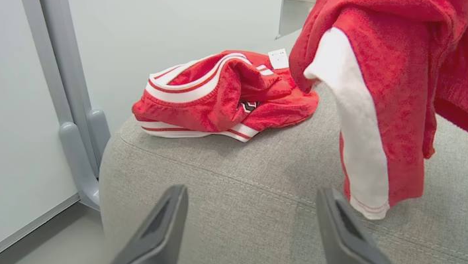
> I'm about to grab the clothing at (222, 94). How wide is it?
8.4 centimeters.
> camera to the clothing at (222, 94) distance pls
31.8 centimeters.
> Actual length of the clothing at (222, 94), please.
20.8 centimeters.
